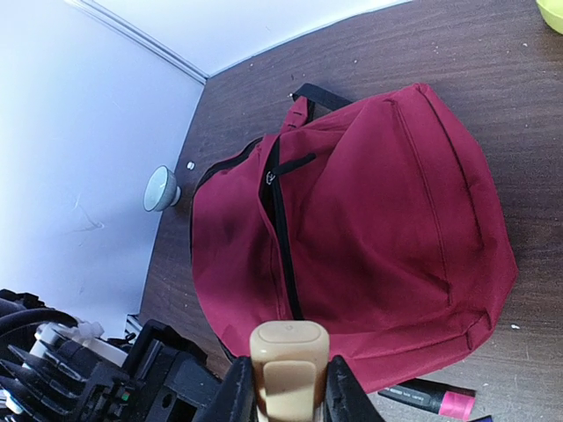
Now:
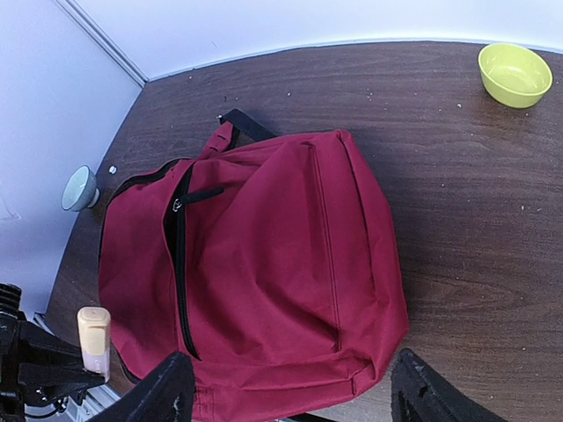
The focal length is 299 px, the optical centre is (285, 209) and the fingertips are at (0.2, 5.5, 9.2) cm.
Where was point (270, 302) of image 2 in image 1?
[378, 263]
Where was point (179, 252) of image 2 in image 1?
[279, 223]
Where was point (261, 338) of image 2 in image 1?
[371, 302]
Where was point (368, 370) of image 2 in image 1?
[483, 321]
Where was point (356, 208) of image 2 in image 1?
[450, 155]
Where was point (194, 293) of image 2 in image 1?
[299, 263]
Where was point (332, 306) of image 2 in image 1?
[441, 259]
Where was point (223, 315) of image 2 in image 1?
[330, 282]
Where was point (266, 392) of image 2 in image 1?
[378, 359]
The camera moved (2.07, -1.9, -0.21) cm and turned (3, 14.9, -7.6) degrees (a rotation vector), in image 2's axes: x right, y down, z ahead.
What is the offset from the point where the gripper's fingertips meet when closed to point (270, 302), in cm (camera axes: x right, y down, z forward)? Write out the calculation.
Match in image 1: (378, 263)
Lens distortion: too large to triangulate
Estimated depth ~ 25.5 cm
Right of the camera ~ -1.4 cm
Down from the camera ~ 8.3 cm
Offset = (right, down, depth) - fingertips = (-1.4, 8.3, 25.5) - (0.2, 5.5, 9.2) = (-1.6, 2.8, 16.3) cm
Between the fingers? no
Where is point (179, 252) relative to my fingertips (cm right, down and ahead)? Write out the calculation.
Match in image 1: (279, 223)
Lens distortion: too large to triangulate
Estimated depth ~ 26.5 cm
Right of the camera ~ -10.0 cm
Down from the camera ~ 4.1 cm
Offset = (right, down, depth) - fingertips = (-10.0, 4.1, 26.5) - (0.2, 5.5, 9.2) = (-10.2, -1.4, 17.3) cm
Between the fingers? no
